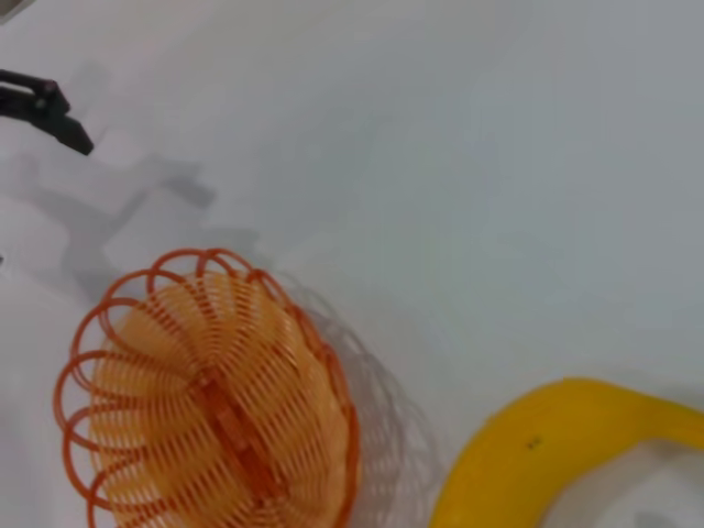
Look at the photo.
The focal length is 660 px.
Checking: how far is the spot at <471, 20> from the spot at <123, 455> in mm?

335 millimeters

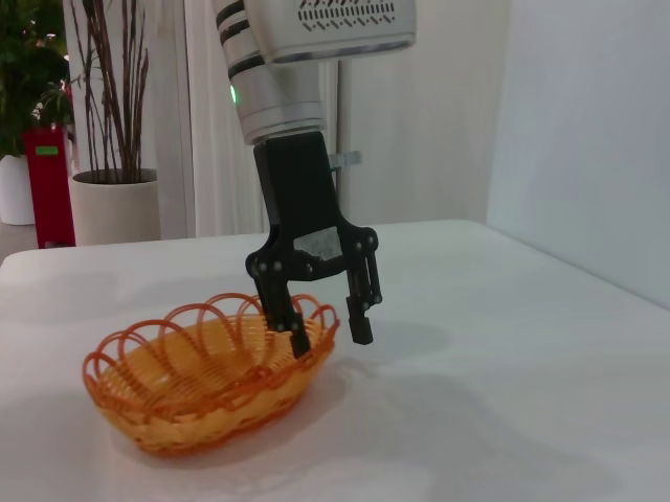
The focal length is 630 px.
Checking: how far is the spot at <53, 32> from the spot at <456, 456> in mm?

2690 millimeters

